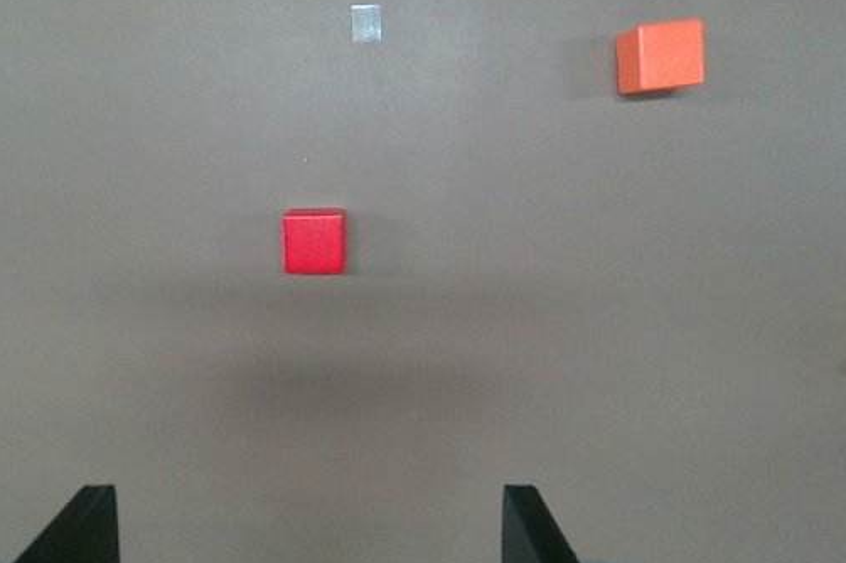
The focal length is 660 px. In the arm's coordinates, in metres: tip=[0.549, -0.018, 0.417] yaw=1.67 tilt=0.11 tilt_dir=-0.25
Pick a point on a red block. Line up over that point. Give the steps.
Red block: at (315, 233)
Spot straight below the gripper: (358, 233)
Offset right in the picture ~ -0.033 m
Offset up in the picture ~ 0.008 m
Picture right, in the arm's axes = (cos(yaw), sin(yaw)) = (cos(1.67), sin(1.67)) = (-0.099, 0.995)
Picture up, in the arm's axes = (-sin(yaw), cos(yaw)) = (-0.995, -0.099)
Move = offset right * picture right + offset up * picture up = -0.033 * (-0.099, 0.995) + 0.008 * (-0.995, -0.099) = (-0.005, -0.034) m
New position = tip + move = (0.549, -0.018) + (-0.005, -0.034) = (0.544, -0.052) m
Length of the move = sqrt((-0.005)**2 + (-0.034)**2) = 0.034 m
Lined up to begin with (within 0.02 m)? 0.034 >= 0.02, so no
